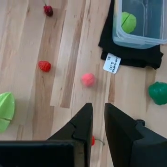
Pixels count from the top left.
how far do I still have to push forward to be even with the strawberry seen at [45, 66]
(in centimetres) Answer in a sentence. Ignoring sideways offset, the strawberry seen at [45, 66] is ahead of the fingertips along the gripper's pointing direction by 21.8 centimeters.
From the jaws, how far left or right is the green pepper seen at [160, 93] in centimetres? Answer in a sentence. Measured sideways from the fingers, the position of the green pepper seen at [160, 93] is 15.9 centimeters to the right.
Does the end effector have to travel left to line up with the strawberry seen at [45, 66]? Write 1 for yes and 0 for no. 1
gripper pushed 12 centimeters where it points... still short of the green pepper seen at [160, 93]? Write 1 for yes and 0 for no. 1
